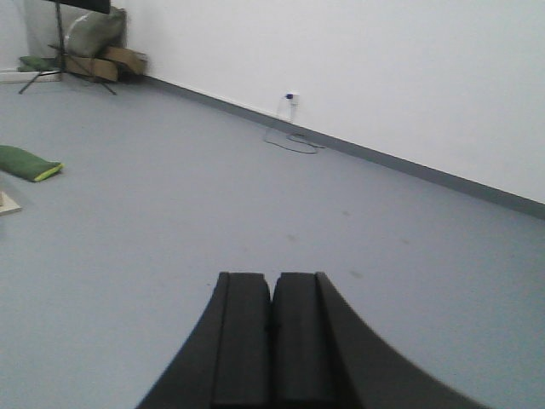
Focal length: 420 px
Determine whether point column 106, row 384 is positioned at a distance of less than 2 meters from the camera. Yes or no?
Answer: yes
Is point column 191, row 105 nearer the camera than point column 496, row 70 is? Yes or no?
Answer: no
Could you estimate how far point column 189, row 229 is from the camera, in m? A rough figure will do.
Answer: 2.0 meters
